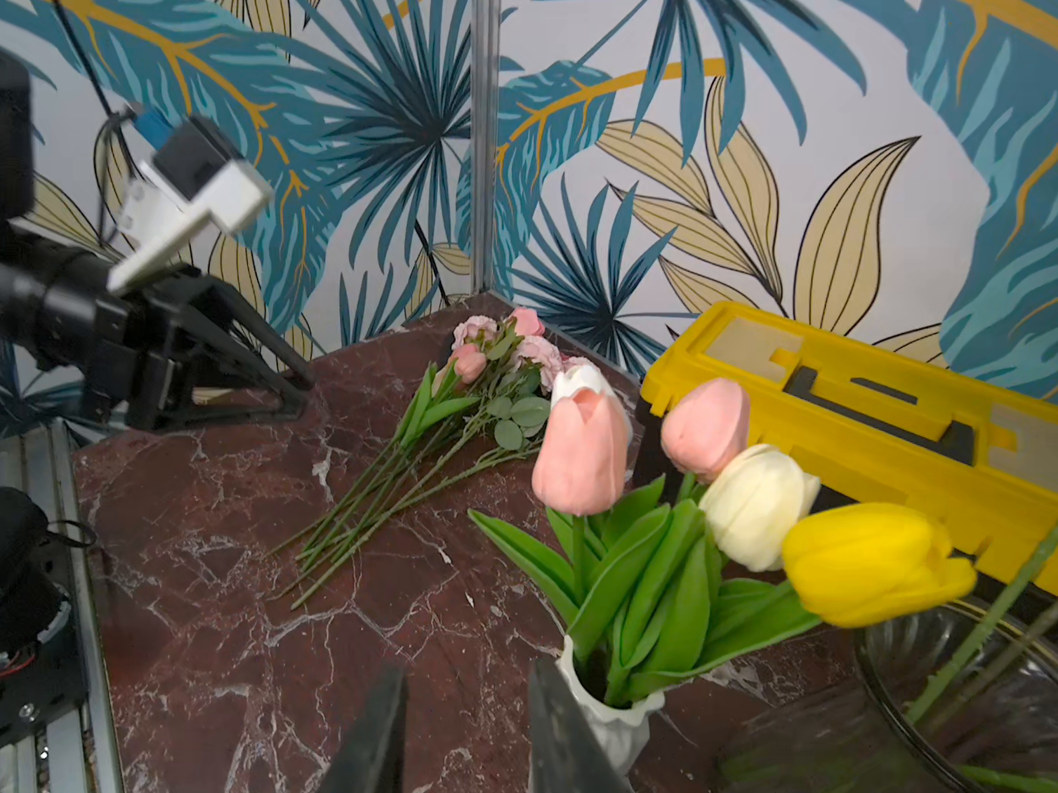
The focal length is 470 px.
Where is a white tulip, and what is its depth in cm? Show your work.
Location: (760, 495)
Edge pixels: (727, 556), (786, 454)
Size in pixels = √((786 - 727)² + (556 - 454)²) = 118 px
True size ≈ 4.2 cm
Distance from the camera = focal length × true size / size in pixels = 470 × 4.2 / 118 = 16.7 cm
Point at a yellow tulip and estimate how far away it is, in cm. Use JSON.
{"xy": [873, 568], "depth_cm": 14.5}
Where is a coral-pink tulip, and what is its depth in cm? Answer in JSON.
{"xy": [526, 320], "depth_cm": 67.6}
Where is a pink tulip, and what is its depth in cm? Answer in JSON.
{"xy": [704, 434], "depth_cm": 19.8}
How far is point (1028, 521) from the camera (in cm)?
33.1
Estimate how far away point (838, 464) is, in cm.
39.0
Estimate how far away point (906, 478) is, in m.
0.366
